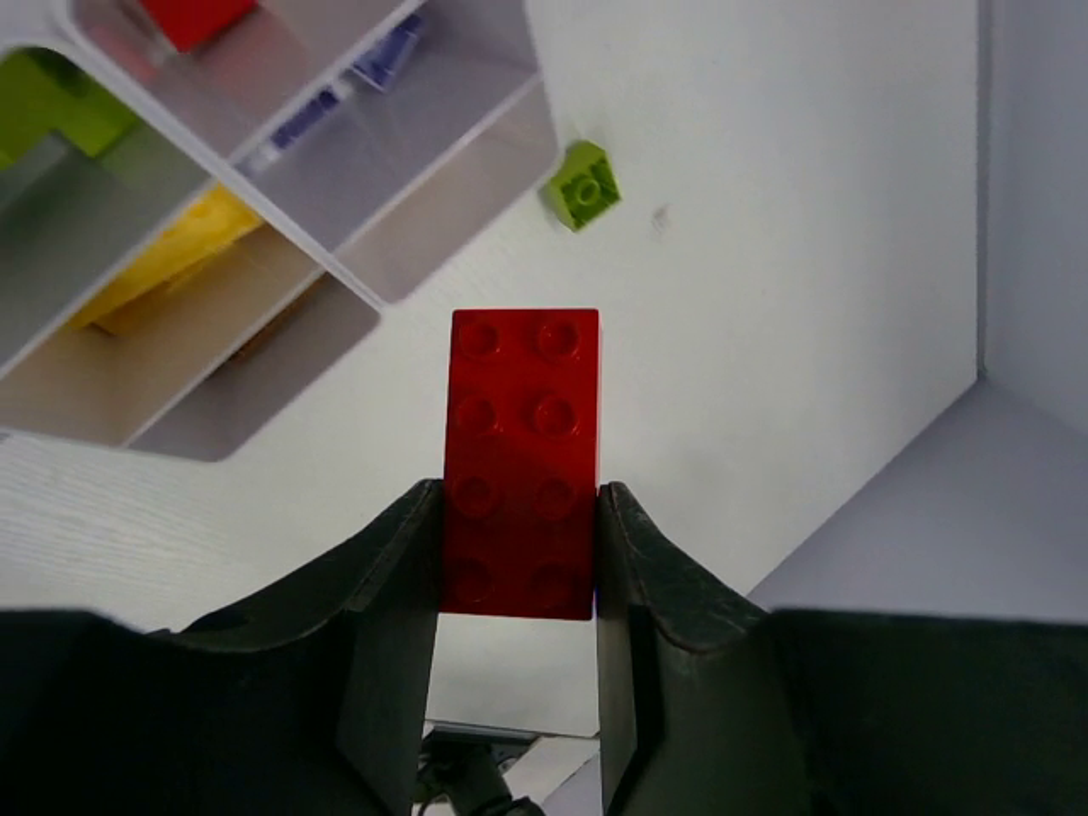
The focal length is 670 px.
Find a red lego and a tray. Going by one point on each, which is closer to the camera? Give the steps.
Red lego: pixel (524, 459), depth ≈ 13.7 cm
Tray: pixel (459, 189), depth ≈ 28.2 cm
Comparison: 13.7 < 28.2
Closer to the camera: red lego
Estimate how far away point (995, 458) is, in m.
0.844
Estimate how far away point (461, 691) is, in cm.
63.6
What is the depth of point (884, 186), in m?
0.504
